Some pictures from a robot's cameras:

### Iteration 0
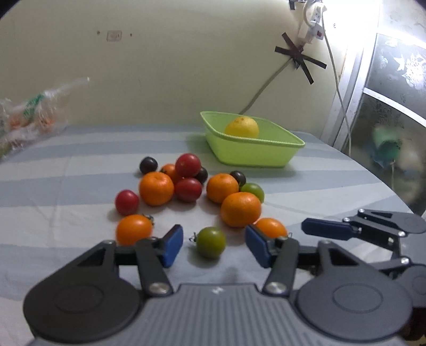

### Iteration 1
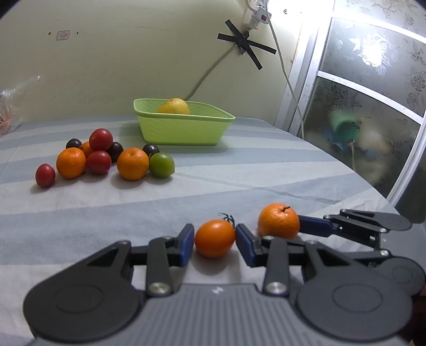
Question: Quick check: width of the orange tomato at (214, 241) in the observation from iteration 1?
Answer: The orange tomato at (214, 241) in the observation from iteration 1 has a width of 0.034 meters.

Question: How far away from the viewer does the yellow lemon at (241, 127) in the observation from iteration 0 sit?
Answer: The yellow lemon at (241, 127) in the observation from iteration 0 sits 0.339 meters from the camera.

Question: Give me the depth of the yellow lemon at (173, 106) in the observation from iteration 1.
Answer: The yellow lemon at (173, 106) in the observation from iteration 1 is at a depth of 0.326 meters.

